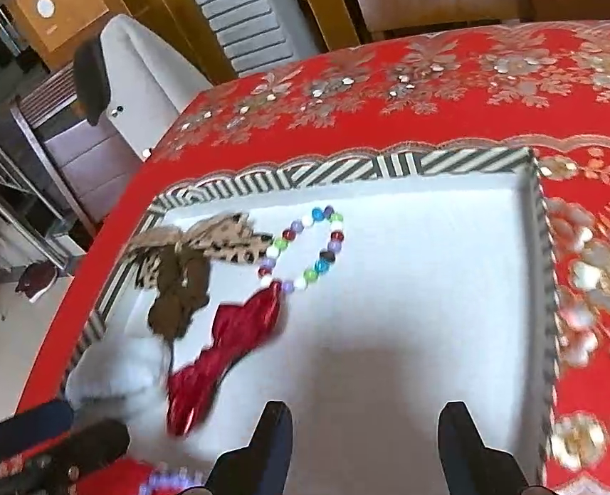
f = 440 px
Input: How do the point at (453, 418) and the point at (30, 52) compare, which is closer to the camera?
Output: The point at (453, 418).
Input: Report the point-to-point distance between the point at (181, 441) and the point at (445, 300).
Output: 18.8 cm.
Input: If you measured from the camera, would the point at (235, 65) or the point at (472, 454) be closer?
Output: The point at (472, 454).
